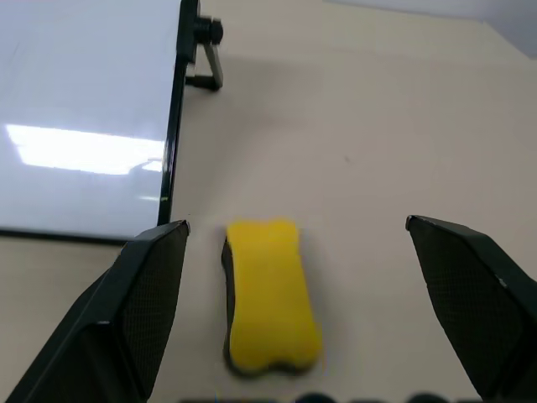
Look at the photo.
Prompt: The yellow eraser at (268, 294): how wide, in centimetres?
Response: 3.7

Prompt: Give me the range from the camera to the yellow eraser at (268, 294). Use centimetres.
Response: 15.1

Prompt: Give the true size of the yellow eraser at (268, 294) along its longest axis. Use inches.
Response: 2.8

